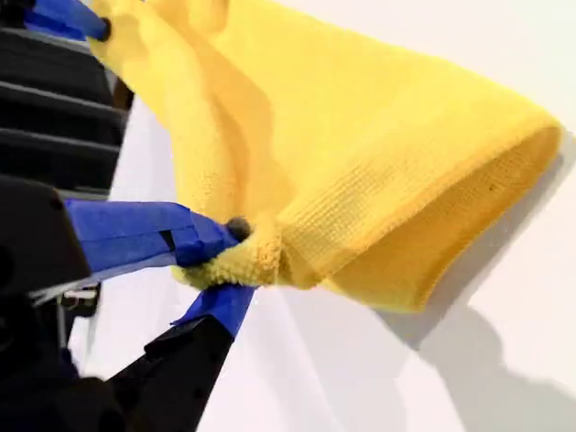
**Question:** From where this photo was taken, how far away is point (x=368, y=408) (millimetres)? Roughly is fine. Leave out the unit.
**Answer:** 216

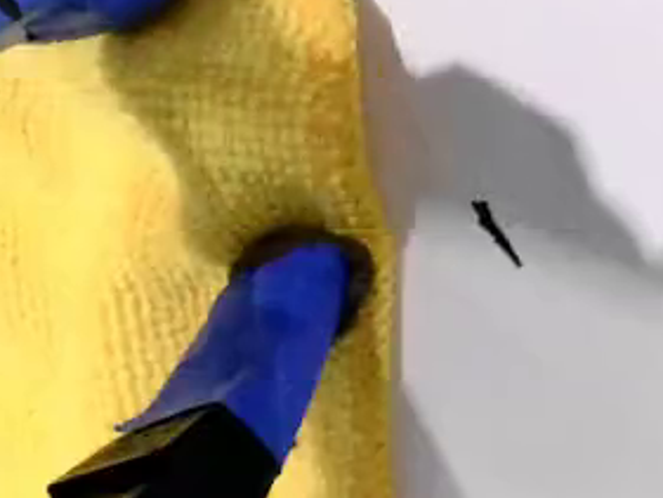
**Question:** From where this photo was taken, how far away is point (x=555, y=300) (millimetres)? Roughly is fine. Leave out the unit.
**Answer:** 120

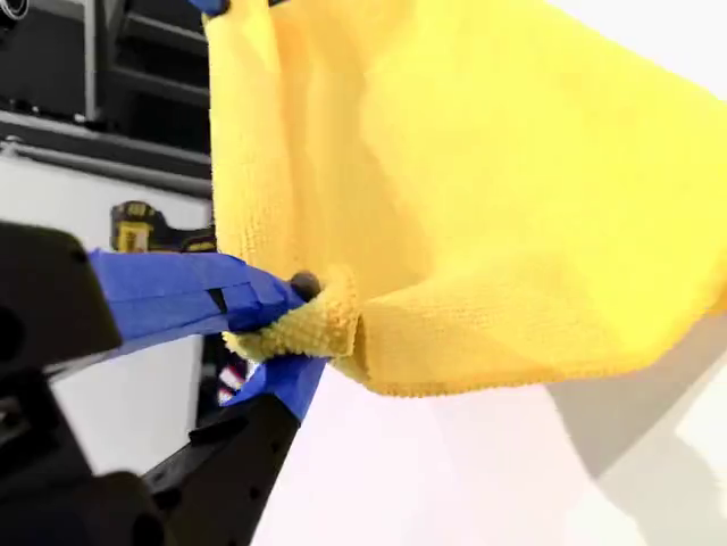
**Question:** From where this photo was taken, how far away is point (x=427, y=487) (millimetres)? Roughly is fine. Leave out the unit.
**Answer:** 293

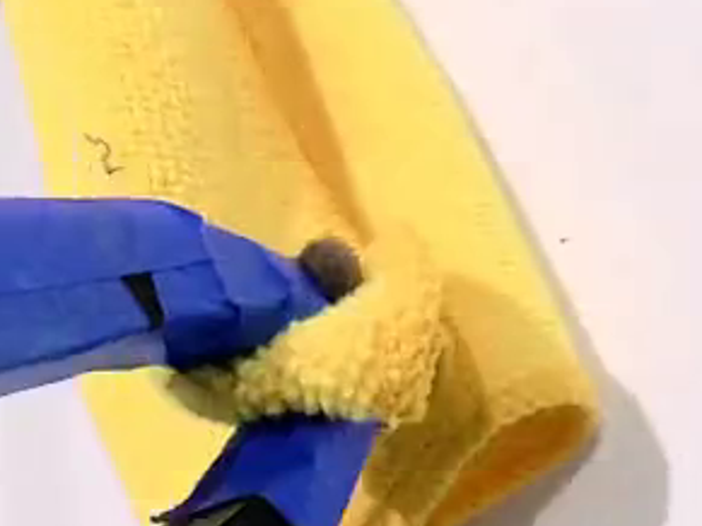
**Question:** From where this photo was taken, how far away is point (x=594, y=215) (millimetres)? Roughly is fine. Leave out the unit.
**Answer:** 162

